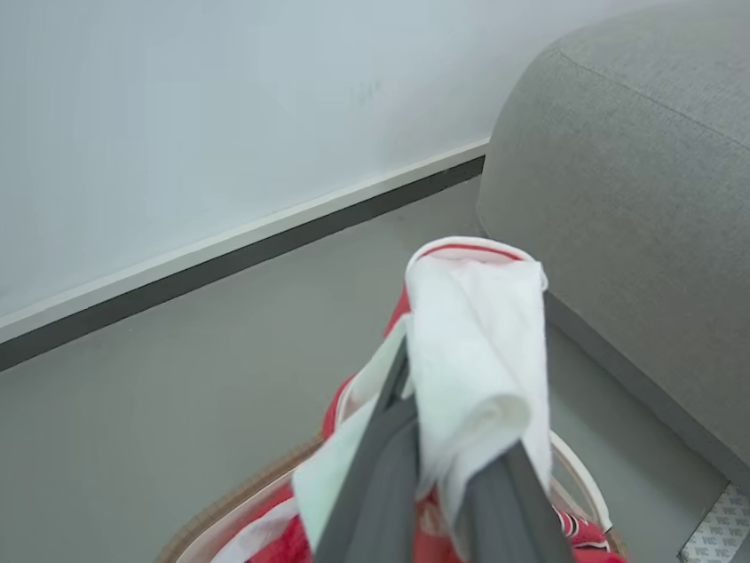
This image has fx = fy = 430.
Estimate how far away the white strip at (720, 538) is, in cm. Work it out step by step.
Actual span ≈ 4.7 cm
Edges: (699, 523), (738, 551)
Span in the image = √((738 − 699)² + (551 − 523)²) = 48 px
Depth = focal length × actual span ÷ span in the image = 430 × 4.7 ÷ 48 = 42.1 cm
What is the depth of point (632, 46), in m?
0.381
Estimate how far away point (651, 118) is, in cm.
35.1
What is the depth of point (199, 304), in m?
0.594
